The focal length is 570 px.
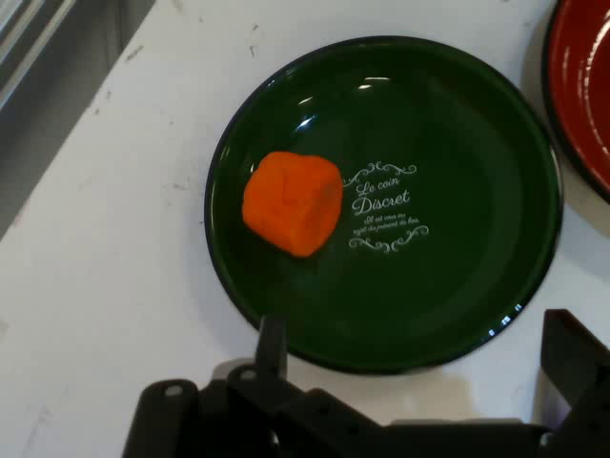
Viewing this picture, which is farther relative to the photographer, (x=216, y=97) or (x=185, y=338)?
(x=216, y=97)

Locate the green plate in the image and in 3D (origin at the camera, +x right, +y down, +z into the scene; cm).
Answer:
(448, 287), at (9.0, 3.7, 36.2)

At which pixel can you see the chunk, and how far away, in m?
[293,202], 0.343 m

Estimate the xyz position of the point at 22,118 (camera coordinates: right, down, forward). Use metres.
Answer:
(-0.287, -0.111, 0.590)

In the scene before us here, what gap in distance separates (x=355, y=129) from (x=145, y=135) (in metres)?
0.160

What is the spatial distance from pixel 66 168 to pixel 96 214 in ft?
0.157

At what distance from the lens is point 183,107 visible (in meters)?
0.440

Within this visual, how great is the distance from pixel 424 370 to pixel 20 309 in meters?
0.284

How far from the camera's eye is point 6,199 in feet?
2.056

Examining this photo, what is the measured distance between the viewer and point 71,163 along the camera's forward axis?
0.442m

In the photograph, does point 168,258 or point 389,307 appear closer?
point 389,307

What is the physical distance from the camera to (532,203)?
356 mm

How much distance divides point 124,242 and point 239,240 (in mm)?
91

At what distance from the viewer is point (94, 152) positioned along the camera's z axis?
1.449 ft

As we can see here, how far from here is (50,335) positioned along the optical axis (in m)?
0.405

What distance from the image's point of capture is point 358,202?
391 mm

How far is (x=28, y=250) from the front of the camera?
0.427m

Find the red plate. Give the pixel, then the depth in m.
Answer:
[581,95], 0.369 m

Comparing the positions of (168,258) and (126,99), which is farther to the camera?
(126,99)

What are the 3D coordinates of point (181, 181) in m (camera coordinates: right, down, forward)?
(-0.091, -0.034, 0.423)
